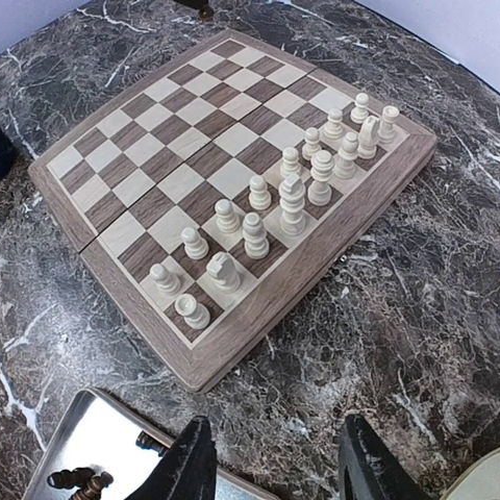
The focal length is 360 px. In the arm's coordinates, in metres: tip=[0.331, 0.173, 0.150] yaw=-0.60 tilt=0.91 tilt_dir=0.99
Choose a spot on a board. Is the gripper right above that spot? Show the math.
Board: pixel (160, 156)
Spot straight below the gripper: (282, 423)
Gap right in the picture ≈ -0.104 m
Gap up in the picture ≈ 0.207 m
Picture right, in the arm's axes = (cos(yaw), sin(yaw)) = (cos(-0.60), sin(-0.60)) = (0.825, -0.565)
Picture up, in the arm's axes = (-sin(yaw), cos(yaw)) = (0.565, 0.825)
Move = gap right × picture right + gap up × picture up = -0.104 × (0.825, -0.565) + 0.207 × (0.565, 0.825) = (0.031, 0.230) m
New position = tip + move = (0.331, 0.173) + (0.031, 0.230) = (0.362, 0.403) m
Distance to move = √(0.031² + 0.230²) = 0.232 m
Lined up (within 0.02 m)? 0.232 ≥ 0.02, so no
